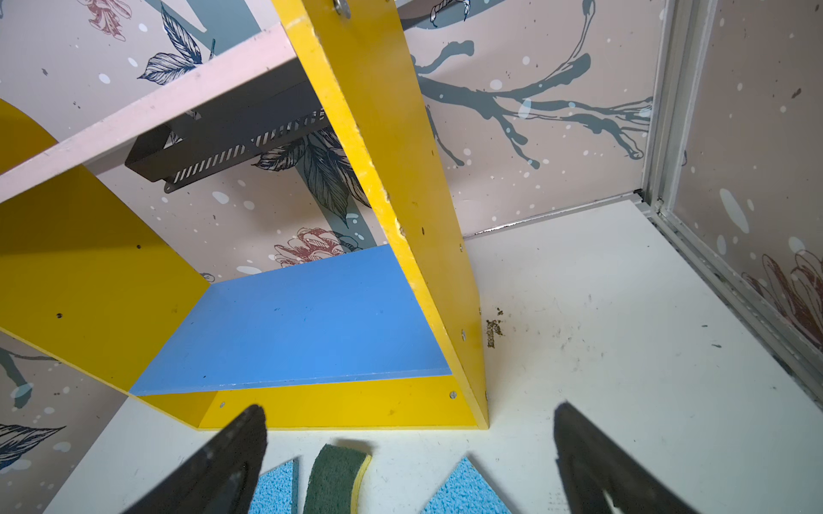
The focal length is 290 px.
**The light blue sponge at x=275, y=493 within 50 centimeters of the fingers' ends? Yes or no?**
yes

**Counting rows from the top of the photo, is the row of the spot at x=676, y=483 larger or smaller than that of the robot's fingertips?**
larger

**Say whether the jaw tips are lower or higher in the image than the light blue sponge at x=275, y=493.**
higher

